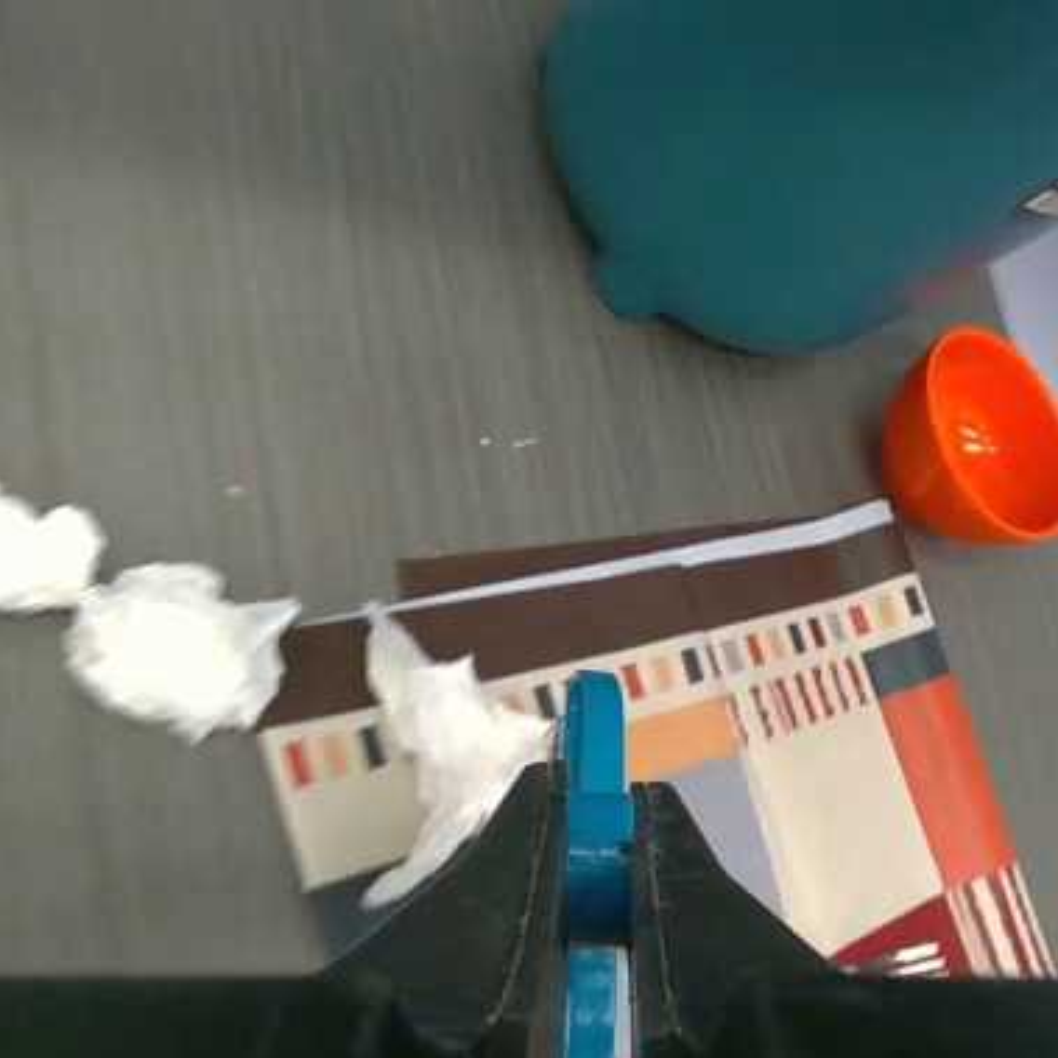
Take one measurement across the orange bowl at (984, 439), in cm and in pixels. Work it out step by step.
Real span: about 10.9 cm
Edges: (978, 328), (978, 545)
Apparent span = 545 - 328 = 217 px
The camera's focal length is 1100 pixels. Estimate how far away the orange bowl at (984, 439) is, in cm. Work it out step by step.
Depth = focal length * real span / apparent span = 1100 * 10.9 / 217 = 55.3 cm
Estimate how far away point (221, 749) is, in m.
0.33
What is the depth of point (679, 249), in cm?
43.8
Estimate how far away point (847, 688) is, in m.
0.50
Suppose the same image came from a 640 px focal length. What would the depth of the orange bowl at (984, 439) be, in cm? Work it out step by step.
Depth = focal length * real span / apparent span = 640 * 10.9 / 217 = 32.1 cm
